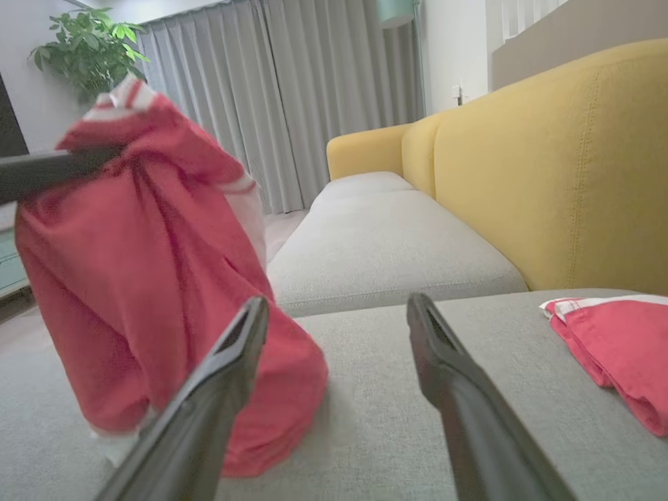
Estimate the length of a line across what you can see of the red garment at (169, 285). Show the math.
Actual size ~ 12.9 cm
Edges: (51, 333), (254, 252)
Size in pixels = sqrt((254 - 51)**2 + (333 - 252)**2) = 219 px
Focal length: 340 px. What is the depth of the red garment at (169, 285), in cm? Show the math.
Distance from the camera = focal length * actual size / size in pixels = 340 * 12.9 / 219 = 20.0 cm
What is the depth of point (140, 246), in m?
0.205
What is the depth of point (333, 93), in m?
3.307
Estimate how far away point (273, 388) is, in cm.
23.2
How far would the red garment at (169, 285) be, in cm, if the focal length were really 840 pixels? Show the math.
Distance from the camera = focal length * actual size / size in pixels = 840 * 12.9 / 219 = 49.5 cm
